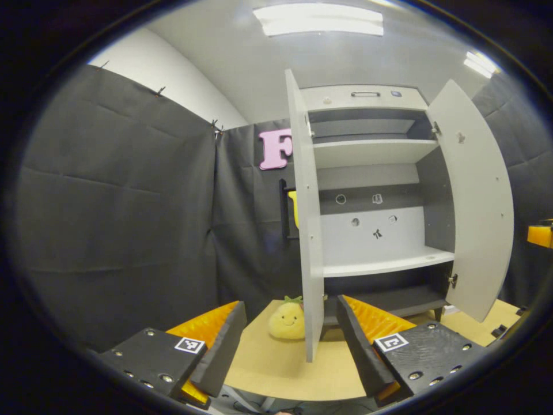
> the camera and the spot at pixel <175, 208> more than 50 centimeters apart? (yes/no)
Yes
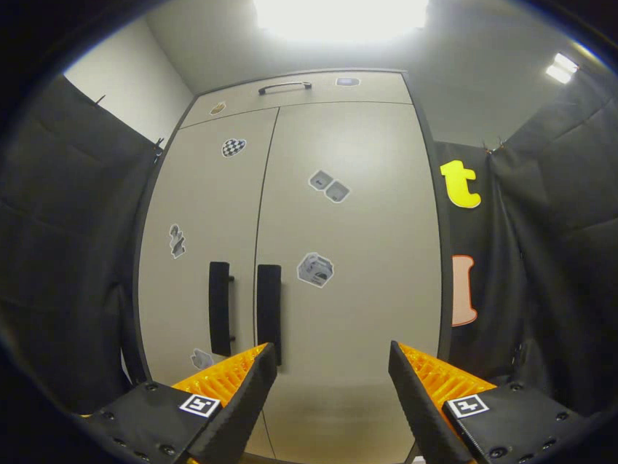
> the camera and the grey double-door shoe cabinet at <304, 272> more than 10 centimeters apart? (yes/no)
Yes
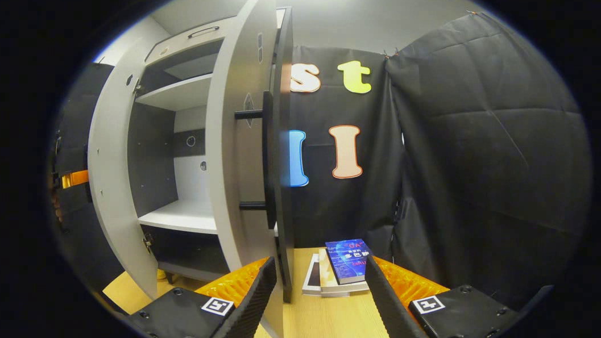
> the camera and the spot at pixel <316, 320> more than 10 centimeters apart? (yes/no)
Yes
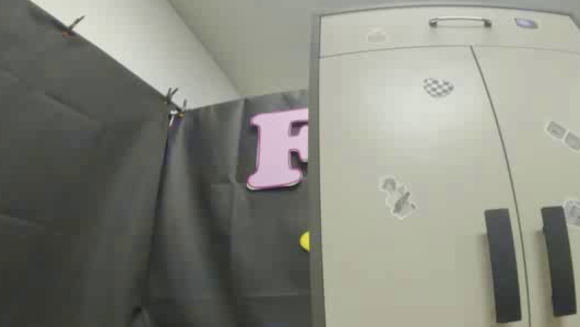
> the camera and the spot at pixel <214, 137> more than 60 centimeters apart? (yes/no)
Yes
